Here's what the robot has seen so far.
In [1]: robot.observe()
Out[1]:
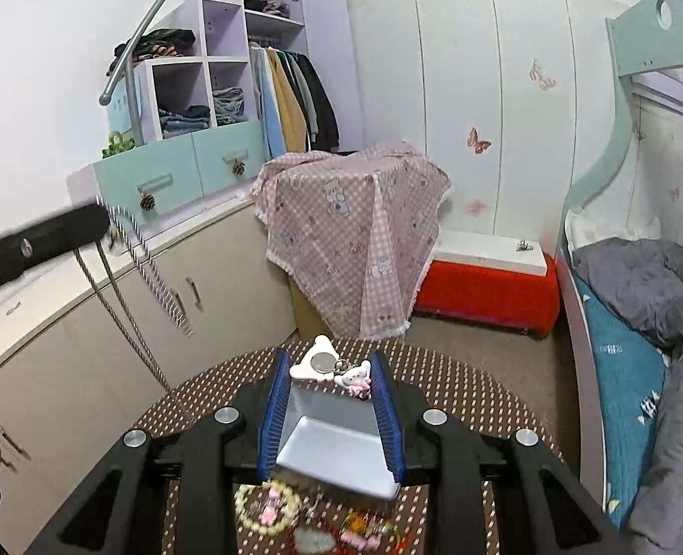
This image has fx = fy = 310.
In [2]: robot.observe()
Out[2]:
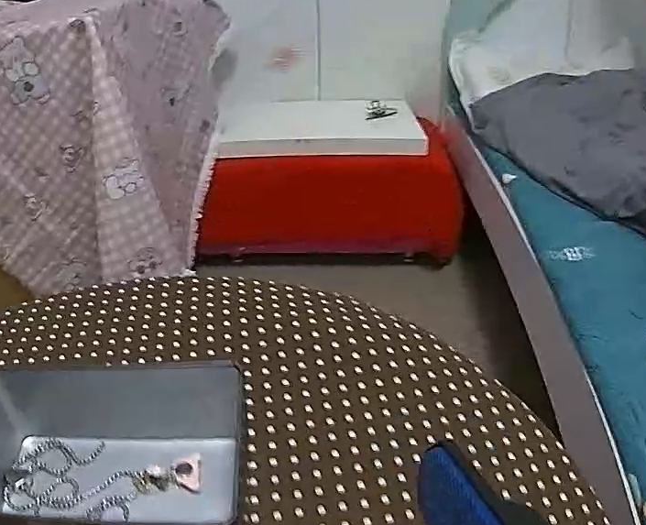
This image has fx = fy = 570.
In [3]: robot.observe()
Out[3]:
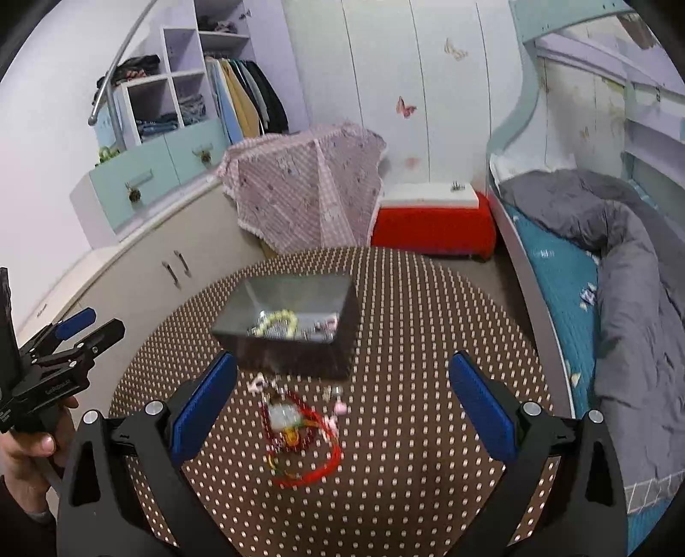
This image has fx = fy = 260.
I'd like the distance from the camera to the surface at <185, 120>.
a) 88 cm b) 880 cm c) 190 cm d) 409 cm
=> a
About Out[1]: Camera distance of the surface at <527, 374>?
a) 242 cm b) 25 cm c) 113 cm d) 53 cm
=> c
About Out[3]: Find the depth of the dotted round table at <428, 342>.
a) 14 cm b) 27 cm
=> b
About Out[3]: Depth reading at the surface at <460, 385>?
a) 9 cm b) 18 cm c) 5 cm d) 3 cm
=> a
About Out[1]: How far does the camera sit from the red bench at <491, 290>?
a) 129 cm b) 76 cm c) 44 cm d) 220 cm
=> a
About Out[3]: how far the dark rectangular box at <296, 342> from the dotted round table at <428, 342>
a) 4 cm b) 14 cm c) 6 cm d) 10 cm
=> b
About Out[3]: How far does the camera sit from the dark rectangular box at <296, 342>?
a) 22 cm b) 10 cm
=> a
